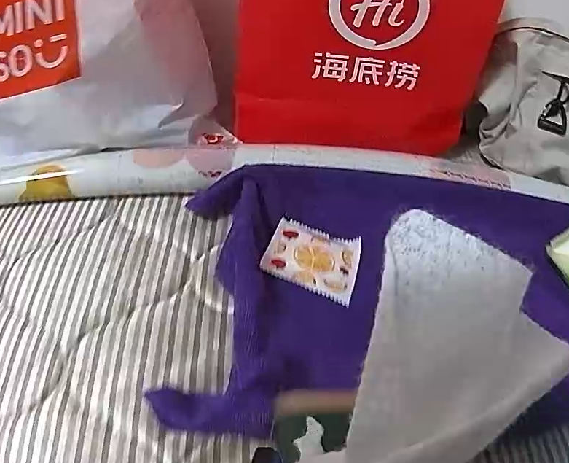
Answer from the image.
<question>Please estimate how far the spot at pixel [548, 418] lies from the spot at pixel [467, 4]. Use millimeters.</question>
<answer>342 millimetres</answer>
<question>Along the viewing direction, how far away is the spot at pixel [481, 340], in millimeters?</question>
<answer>86 millimetres</answer>
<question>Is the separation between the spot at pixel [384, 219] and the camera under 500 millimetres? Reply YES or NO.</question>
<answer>YES</answer>
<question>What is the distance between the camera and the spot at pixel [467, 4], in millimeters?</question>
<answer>341 millimetres</answer>
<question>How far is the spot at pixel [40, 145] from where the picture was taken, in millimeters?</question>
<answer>334 millimetres</answer>
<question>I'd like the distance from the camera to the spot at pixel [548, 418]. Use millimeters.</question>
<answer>218 millimetres</answer>
